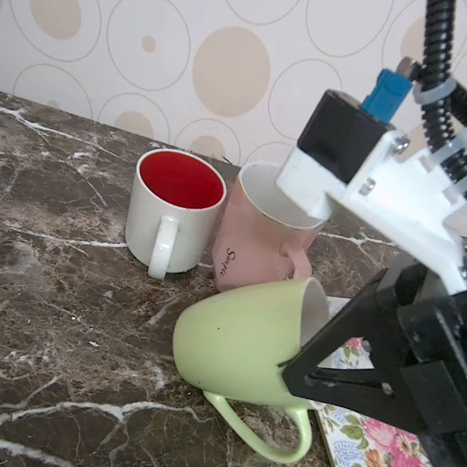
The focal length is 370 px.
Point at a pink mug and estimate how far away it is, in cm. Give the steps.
Position in the image: (260, 241)
Edges: (220, 220), (312, 243)
Size in pixels = sqrt((312 - 220)^2 + (243 - 220)^2) = 95 px
Real size: about 7.7 cm
Depth = focal length * real size / size in pixels = 370 * 7.7 / 95 = 30.0 cm
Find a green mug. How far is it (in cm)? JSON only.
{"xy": [243, 345], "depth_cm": 23.9}
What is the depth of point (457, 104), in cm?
15.0
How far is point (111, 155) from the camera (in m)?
0.462
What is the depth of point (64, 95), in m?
0.510
